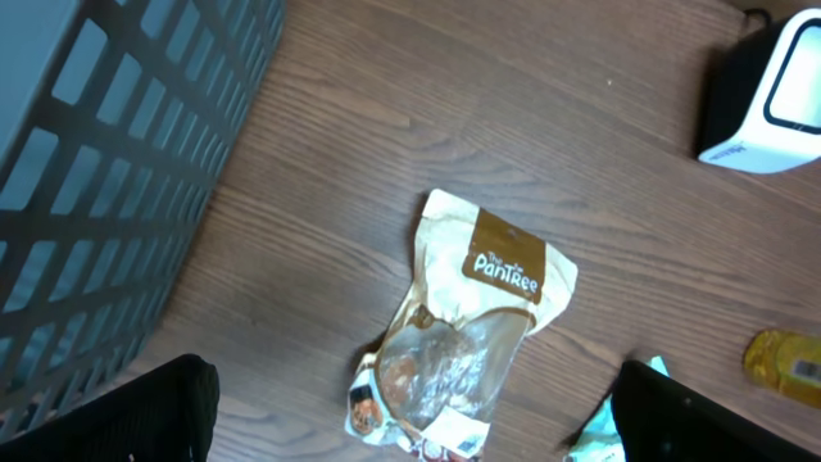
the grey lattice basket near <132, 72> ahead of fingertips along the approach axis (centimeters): 10
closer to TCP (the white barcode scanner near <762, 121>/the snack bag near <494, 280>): snack bag
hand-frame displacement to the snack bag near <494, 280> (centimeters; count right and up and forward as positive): 7, -11, 21
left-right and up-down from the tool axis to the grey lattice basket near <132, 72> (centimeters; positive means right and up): -11, 6
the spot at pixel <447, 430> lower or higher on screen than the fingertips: lower
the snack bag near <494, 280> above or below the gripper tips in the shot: above
